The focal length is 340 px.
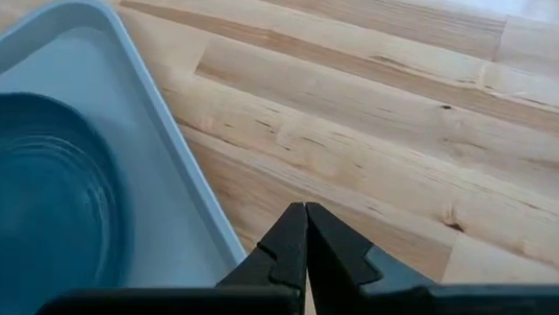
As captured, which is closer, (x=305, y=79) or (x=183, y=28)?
(x=305, y=79)

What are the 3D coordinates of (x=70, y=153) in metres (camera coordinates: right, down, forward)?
(-0.174, -0.003, 0.276)

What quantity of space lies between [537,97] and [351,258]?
261 mm

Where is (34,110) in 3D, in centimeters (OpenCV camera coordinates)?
(-21.1, -4.1, 28.6)

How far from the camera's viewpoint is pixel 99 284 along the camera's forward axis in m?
0.253

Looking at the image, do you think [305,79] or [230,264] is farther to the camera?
[305,79]

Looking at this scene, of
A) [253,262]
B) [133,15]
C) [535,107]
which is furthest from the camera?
[133,15]

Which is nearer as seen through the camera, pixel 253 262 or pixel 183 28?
pixel 253 262

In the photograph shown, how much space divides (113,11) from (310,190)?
0.794ft

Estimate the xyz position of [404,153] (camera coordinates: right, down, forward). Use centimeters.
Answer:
(9.4, -0.3, 25.6)

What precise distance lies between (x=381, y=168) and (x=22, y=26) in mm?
361

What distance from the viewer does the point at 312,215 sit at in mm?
93

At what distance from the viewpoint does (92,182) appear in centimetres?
27.0

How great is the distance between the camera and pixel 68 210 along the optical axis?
27.0 cm

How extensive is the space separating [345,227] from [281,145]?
7.54 inches

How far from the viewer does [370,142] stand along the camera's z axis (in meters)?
0.263

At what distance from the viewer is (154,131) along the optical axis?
0.294 meters

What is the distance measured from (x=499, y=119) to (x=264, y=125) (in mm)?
178

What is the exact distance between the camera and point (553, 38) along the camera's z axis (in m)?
0.259

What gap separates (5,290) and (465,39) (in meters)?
0.420

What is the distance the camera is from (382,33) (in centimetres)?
28.3

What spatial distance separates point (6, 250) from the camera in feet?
0.893

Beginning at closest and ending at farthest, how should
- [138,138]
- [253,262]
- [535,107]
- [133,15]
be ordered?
[253,262]
[535,107]
[138,138]
[133,15]
